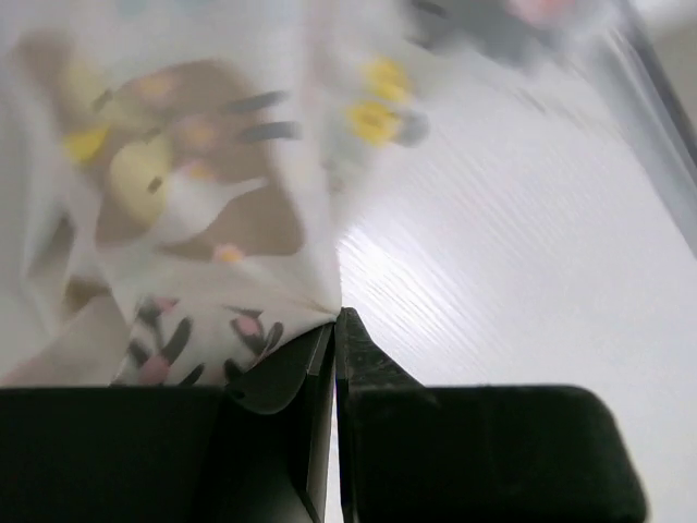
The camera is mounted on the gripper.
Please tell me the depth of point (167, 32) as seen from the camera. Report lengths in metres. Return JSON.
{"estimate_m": 0.129}
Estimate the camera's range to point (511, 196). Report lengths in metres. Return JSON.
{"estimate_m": 0.185}
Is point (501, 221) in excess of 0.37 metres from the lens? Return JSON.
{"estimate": false}
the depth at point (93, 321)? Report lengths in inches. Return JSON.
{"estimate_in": 5.3}
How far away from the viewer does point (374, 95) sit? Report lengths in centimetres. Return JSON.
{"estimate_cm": 15.4}
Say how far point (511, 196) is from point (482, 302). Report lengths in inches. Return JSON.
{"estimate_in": 1.9}
